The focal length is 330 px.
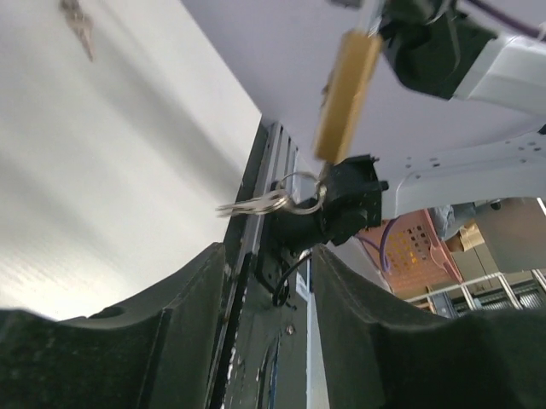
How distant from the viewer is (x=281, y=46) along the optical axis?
0.596 m

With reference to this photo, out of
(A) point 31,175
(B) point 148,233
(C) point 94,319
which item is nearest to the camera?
(C) point 94,319

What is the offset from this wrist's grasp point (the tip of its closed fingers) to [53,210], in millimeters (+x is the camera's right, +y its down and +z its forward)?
(-137, -18, 59)

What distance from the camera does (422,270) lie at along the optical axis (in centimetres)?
86.5

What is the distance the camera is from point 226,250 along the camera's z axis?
0.381m

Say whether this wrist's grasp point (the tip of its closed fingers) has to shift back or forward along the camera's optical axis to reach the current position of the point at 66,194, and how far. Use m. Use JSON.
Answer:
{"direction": "forward", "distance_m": 0.071}

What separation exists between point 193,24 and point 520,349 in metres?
0.609

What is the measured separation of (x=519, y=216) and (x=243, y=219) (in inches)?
33.63

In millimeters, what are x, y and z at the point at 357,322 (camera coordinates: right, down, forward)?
(18, 25, 74)

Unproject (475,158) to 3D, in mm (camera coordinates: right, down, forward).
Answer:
(225, -57, 368)

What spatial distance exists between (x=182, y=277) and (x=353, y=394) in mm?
59

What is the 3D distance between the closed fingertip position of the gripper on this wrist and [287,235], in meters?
0.283

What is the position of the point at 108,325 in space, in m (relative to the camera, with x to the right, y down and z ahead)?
(-0.031, 0.022, 0.061)

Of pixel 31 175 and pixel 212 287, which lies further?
pixel 31 175

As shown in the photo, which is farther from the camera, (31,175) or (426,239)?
(426,239)

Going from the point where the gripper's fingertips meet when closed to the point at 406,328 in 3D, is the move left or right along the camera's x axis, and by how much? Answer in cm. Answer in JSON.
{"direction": "right", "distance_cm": 2.7}

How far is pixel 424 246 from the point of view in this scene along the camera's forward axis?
817 mm

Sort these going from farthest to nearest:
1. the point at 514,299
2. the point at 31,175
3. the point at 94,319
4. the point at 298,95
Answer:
the point at 514,299 → the point at 298,95 → the point at 31,175 → the point at 94,319

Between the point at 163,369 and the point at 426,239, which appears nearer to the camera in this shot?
the point at 163,369

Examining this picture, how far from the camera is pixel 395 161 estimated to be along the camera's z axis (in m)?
0.393

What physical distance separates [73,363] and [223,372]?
0.861 ft

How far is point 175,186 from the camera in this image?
0.323 m

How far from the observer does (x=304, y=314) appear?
0.426m

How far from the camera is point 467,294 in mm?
4048

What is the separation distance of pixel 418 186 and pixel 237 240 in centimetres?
22.1

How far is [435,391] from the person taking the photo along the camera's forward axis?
0.046 m

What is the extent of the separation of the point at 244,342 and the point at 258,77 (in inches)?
19.53
